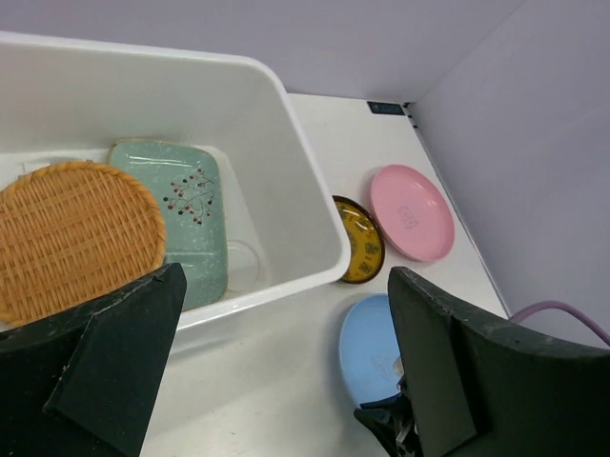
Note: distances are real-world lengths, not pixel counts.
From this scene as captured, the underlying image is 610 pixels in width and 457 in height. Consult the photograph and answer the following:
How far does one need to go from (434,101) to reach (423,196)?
0.871 feet

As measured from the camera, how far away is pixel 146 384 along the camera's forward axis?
0.115m

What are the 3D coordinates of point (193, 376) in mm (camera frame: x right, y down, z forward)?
(-118, 164, 423)

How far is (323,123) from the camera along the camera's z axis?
0.704 m

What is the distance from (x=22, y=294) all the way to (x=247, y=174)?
0.933ft

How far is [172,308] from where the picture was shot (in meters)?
0.138

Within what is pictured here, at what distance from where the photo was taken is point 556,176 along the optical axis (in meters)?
0.681

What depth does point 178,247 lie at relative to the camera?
1.446 feet

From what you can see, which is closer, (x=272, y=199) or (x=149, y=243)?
(x=149, y=243)

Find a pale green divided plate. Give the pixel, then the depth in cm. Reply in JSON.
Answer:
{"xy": [187, 214], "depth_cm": 46.4}

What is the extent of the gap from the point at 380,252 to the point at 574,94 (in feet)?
1.436

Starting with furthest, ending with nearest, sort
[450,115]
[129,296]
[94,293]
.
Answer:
[450,115] > [94,293] > [129,296]

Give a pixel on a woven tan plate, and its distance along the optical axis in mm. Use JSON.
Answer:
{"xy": [76, 238], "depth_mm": 366}

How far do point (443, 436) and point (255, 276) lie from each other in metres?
0.417

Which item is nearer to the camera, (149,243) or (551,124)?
(149,243)

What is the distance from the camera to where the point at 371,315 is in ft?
1.881

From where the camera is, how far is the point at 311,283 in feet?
1.138

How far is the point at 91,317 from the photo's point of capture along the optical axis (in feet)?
0.296

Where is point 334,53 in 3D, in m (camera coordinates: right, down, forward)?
(0.063, -0.308, 0.642)
